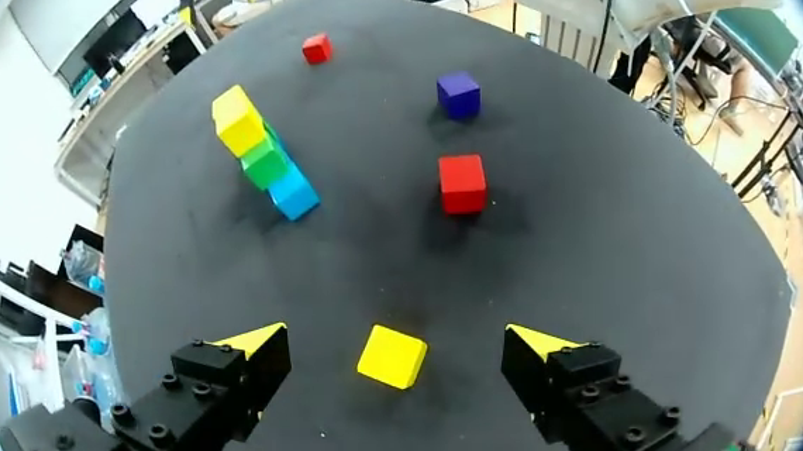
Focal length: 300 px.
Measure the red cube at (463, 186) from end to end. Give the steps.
Physical size ≈ 4.2 cm
Edge pixels: (460, 155), (466, 212)
Apparent size = √((466 − 460)² + (212 − 155)²) = 57 px
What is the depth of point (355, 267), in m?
0.216
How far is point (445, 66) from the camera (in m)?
0.306
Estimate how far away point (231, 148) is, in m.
0.205
